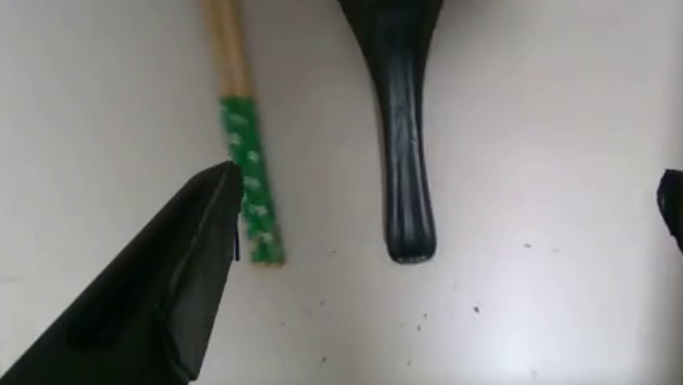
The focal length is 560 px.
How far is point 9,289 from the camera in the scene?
0.271m

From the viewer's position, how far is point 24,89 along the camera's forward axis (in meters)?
0.251

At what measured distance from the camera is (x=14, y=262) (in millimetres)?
269

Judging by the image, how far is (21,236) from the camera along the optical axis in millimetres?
267

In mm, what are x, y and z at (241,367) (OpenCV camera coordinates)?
(-47, 84, 273)

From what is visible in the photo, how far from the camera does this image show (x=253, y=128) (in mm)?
245

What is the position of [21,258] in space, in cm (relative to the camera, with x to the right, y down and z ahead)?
(-14.4, 3.0, 26.9)

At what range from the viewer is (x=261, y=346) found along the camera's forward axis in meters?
0.267

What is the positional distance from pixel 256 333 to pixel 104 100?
0.404ft

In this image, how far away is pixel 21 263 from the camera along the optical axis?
0.269 metres

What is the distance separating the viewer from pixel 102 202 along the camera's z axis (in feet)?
0.869

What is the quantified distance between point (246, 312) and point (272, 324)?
1.3cm

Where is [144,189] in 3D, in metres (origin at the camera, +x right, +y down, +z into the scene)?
(-0.088, -0.001, 0.263)

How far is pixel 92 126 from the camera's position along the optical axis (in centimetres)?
25.6

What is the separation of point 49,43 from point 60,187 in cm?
6.3

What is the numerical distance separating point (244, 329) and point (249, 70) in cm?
11.8
